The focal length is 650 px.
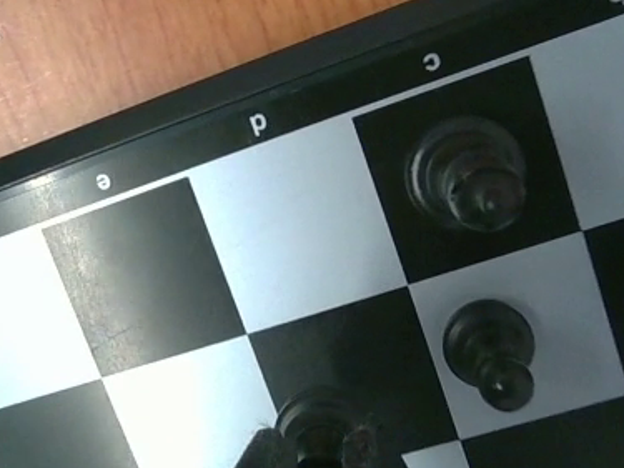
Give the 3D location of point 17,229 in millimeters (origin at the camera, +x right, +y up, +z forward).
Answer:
(-57, 1, 125)

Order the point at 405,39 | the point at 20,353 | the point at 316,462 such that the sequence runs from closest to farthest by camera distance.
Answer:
the point at 316,462
the point at 405,39
the point at 20,353

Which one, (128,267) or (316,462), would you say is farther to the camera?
(128,267)

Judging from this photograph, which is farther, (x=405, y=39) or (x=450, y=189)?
(x=405, y=39)

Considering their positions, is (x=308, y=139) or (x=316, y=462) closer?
(x=316, y=462)

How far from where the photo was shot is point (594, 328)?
11.6cm

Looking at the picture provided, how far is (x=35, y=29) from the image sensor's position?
0.135 meters

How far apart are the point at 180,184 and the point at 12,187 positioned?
3.4cm

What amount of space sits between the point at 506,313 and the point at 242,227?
4.9 centimetres

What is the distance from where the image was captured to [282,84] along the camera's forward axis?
11.4 centimetres

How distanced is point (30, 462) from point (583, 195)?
0.120 m

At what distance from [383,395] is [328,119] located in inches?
2.05

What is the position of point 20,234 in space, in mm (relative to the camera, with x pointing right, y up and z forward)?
(-56, 0, 126)

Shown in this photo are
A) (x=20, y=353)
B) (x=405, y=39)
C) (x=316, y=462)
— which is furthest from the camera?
(x=20, y=353)

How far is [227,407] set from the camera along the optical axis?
12.7cm

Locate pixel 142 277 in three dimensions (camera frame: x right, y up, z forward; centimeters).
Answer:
(-3.2, -0.8, 12.4)

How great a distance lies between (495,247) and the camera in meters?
0.115

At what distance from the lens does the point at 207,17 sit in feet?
0.427

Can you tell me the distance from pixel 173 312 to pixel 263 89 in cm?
4.5

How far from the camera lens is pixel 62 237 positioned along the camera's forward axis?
12.5cm

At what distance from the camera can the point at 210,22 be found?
13.0 centimetres

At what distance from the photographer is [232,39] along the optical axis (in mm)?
130
